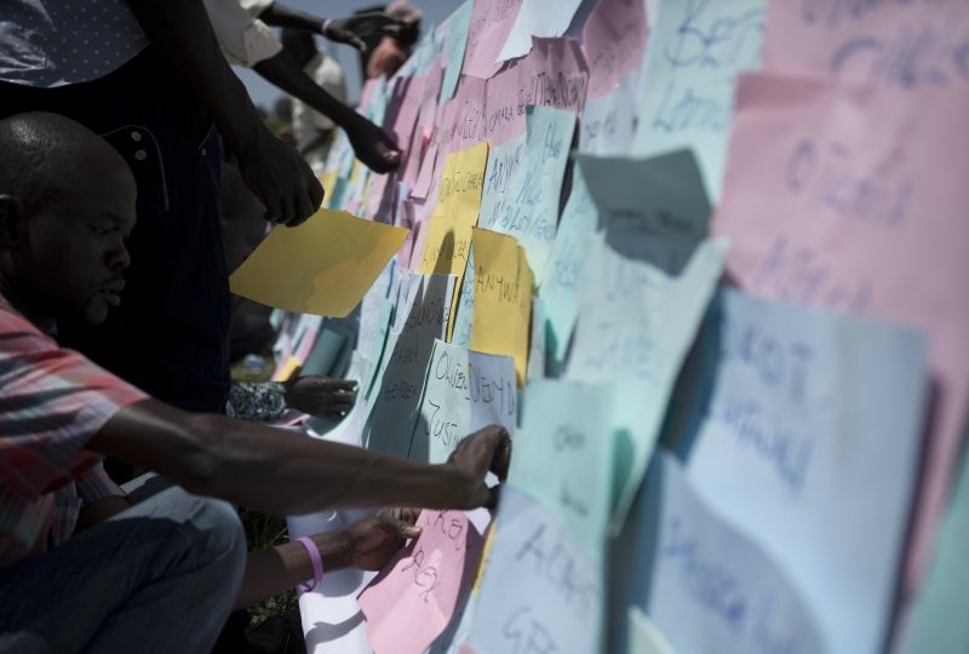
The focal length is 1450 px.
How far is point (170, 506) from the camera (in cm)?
103.8
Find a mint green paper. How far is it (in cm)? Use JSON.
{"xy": [638, 339], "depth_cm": 87.8}
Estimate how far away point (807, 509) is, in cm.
77.1
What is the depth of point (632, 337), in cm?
88.5
